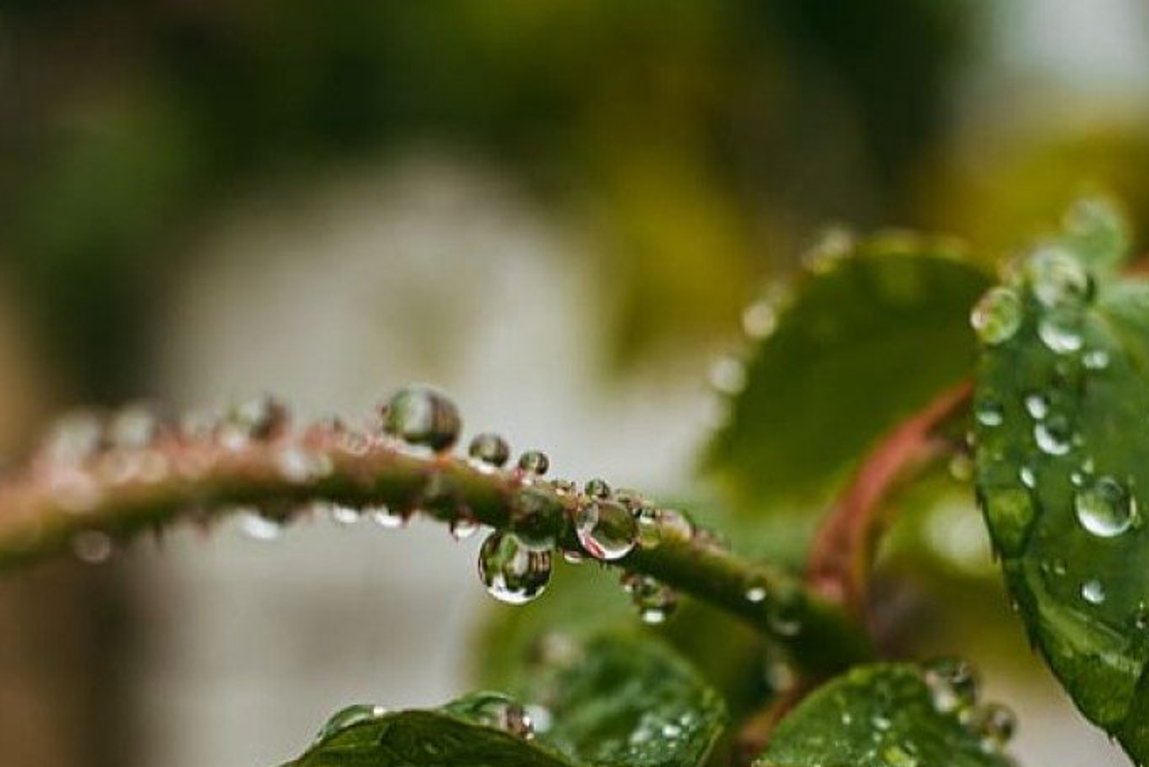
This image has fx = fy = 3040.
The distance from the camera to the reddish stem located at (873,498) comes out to 14 cm.
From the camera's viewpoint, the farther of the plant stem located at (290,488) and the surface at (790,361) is the surface at (790,361).
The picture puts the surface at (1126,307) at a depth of 13 cm.
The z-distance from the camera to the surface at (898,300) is 15 cm.
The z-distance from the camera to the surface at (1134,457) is 13 cm.
